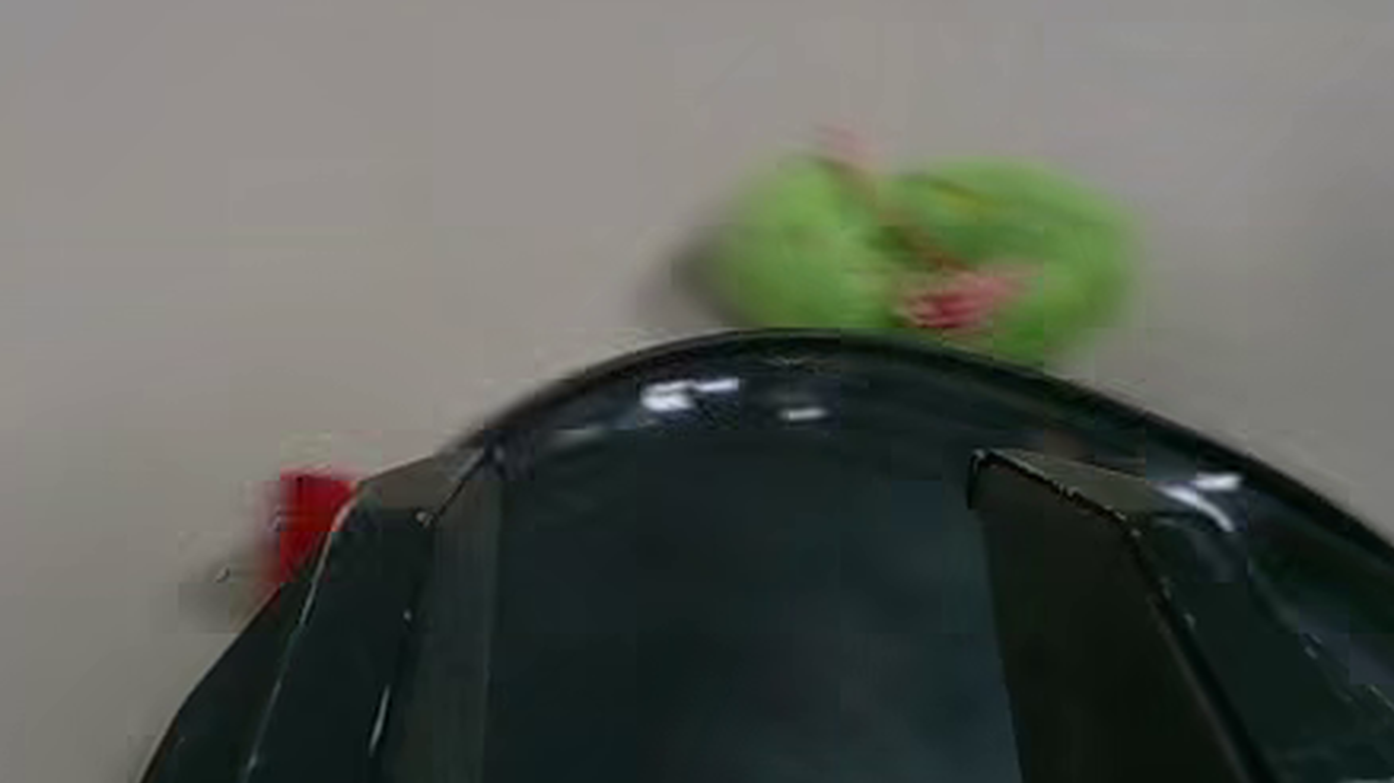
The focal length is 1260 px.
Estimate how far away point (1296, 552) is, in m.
0.217
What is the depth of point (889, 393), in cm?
22.5
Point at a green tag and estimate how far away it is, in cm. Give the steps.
Location: (921, 240)
Endpoints: (716, 222), (1132, 279)
Span in pixels = √((1132 − 716)² + (279 − 222)²) = 420 px
Physical span ≈ 9.0 cm
Distance = focal length × physical span / span in pixels = 1260 × 9.0 / 420 = 27.0 cm
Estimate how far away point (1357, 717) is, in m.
0.067
